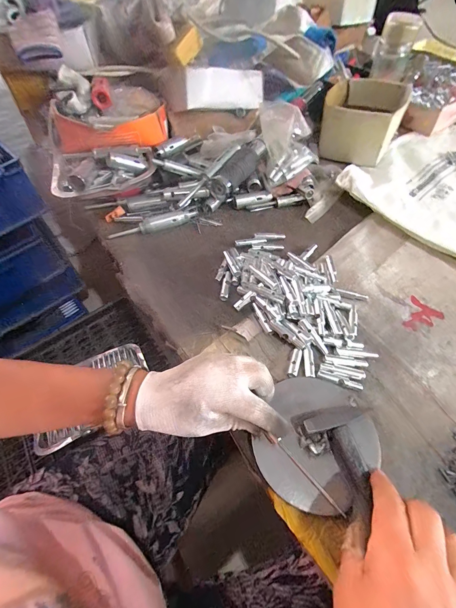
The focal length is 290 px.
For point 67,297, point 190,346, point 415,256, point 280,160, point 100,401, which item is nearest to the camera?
point 100,401

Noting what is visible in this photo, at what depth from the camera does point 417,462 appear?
0.290 m

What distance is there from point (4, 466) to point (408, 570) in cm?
75.1

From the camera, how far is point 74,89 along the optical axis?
19.72 inches

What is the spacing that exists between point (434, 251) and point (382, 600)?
45.3 centimetres

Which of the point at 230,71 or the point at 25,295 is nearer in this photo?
the point at 230,71

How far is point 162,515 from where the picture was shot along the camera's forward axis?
413 mm

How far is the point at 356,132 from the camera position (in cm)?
55.5

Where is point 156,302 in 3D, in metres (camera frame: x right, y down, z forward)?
(-0.103, -0.003, 0.408)

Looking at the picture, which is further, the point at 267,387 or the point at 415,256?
the point at 415,256

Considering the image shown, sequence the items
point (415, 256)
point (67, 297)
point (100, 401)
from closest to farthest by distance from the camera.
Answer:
point (100, 401), point (415, 256), point (67, 297)

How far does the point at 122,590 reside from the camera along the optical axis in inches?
11.38

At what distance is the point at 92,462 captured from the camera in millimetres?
431

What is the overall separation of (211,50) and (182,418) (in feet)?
2.102

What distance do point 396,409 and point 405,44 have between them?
72.4 centimetres

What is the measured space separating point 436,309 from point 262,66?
22.26 inches

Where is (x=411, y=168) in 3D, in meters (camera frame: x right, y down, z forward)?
(0.375, -0.276, 0.582)

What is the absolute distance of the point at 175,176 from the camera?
539 mm

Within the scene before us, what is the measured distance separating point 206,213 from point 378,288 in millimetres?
311

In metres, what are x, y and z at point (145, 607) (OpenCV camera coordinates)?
(-0.083, 0.306, 0.288)

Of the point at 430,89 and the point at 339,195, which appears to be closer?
the point at 339,195

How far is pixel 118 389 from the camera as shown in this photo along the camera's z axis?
0.931 ft

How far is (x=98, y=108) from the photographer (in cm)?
50.3
